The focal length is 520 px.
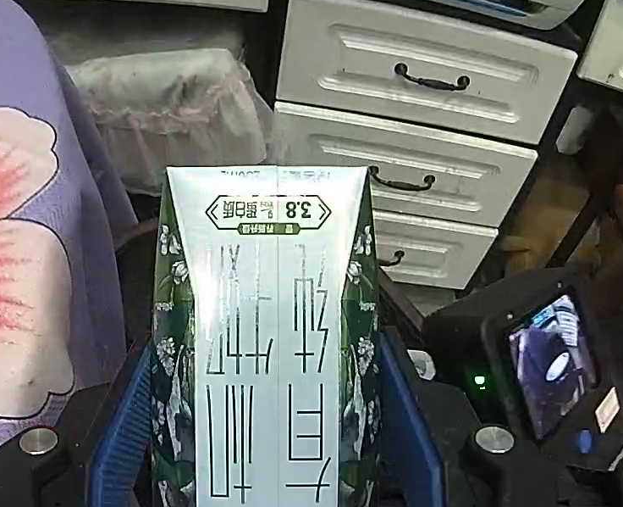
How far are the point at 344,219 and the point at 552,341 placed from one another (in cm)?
12.5

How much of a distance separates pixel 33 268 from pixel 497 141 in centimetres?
76.4

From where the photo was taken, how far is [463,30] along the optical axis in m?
0.637

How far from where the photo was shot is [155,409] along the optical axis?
3.86 inches

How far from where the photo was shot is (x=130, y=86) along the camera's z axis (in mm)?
673

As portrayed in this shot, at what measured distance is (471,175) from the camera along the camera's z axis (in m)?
0.815

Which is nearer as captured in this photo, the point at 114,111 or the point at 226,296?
the point at 226,296

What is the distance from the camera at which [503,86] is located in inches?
27.50

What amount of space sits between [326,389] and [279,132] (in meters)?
0.703

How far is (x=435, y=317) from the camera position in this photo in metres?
0.183

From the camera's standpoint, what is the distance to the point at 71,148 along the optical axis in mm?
187

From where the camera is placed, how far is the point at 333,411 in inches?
3.82

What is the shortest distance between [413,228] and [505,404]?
29.62 inches

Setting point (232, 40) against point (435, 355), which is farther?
point (232, 40)

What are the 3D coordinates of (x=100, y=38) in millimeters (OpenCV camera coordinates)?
(-337, -343, 736)

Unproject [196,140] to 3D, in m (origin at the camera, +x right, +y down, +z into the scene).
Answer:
(-0.166, -0.163, 0.730)

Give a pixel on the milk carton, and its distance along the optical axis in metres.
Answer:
[267, 403], 0.097 metres

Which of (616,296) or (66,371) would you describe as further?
(616,296)
